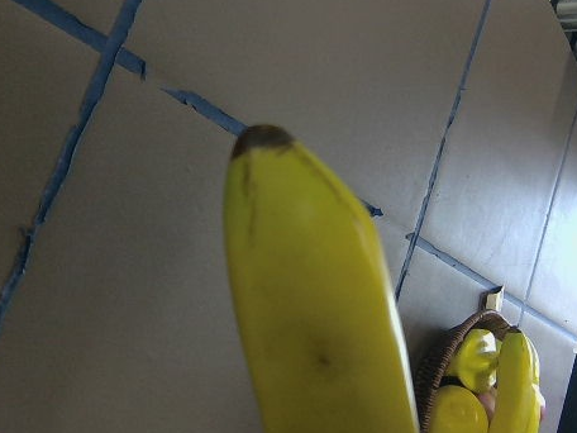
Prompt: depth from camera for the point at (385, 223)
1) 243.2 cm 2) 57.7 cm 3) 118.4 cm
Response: 2

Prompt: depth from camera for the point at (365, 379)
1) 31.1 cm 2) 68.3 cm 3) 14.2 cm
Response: 3

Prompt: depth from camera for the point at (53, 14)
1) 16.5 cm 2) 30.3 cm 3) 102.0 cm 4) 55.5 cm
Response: 2

